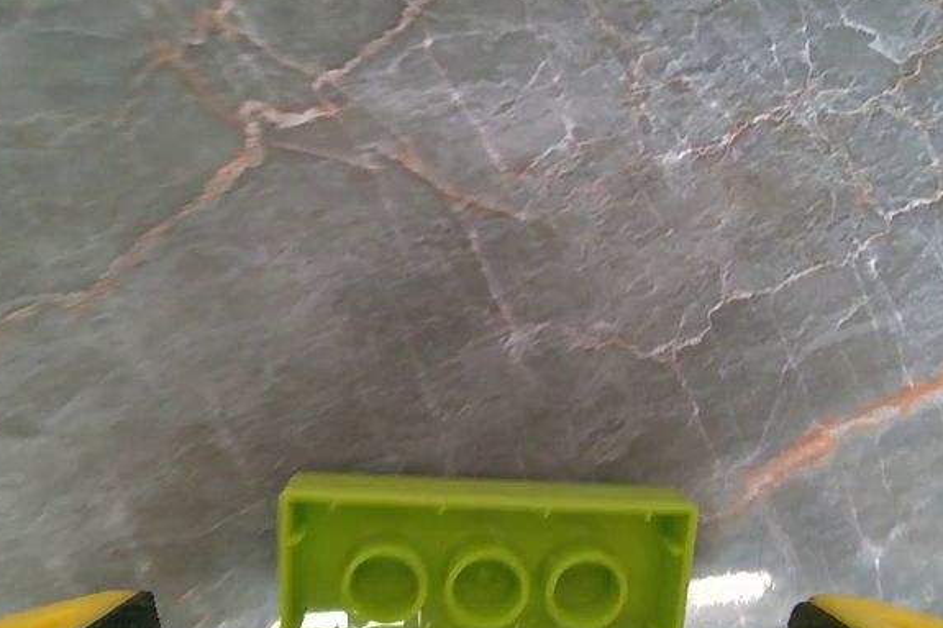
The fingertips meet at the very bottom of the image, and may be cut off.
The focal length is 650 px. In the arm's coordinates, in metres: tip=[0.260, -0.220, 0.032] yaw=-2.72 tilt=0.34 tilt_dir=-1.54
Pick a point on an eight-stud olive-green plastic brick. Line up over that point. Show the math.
Eight-stud olive-green plastic brick: at (420, 581)
Spot straight below the gripper: (467, 597)
Gap right in the picture ≈ -0.008 m
Gap up in the picture ≈ 0.005 m
Picture right, in the arm's axes = (cos(yaw), sin(yaw)) = (cos(-2.72), sin(-2.72)) = (-0.912, -0.409)
Picture up, in the arm's axes = (-sin(yaw), cos(yaw)) = (0.409, -0.912)
Move = gap right × picture right + gap up × picture up = -0.008 × (-0.912, -0.409) + 0.005 × (0.409, -0.912) = (0.009, -0.001) m
Goal = tip + move = (0.260, -0.220) + (0.009, -0.001) = (0.269, -0.221) m
Length of the move = √(0.009² + (-0.001)²) = 0.009 m
Lined up already (within 0.02 m)? 0.009 < 0.02, so yes
